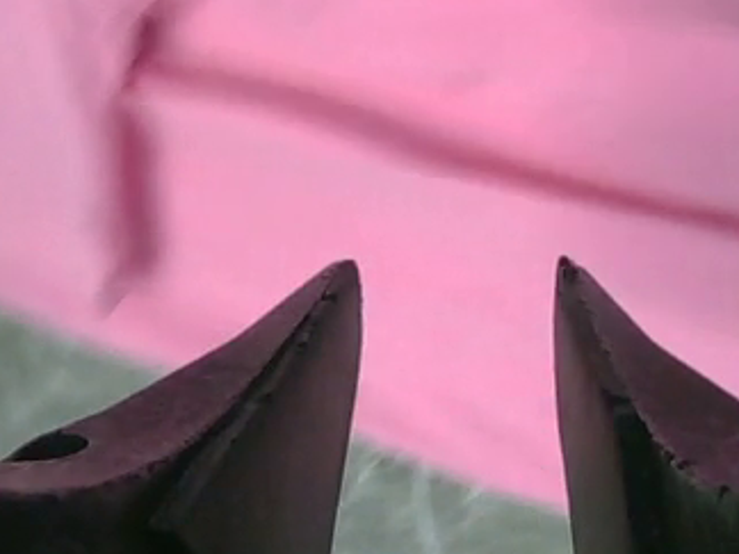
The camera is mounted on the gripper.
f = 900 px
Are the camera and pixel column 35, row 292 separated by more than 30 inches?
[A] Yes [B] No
B

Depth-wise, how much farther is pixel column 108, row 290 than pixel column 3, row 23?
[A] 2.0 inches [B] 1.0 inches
A

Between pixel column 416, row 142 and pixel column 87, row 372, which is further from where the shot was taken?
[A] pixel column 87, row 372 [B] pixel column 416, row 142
A

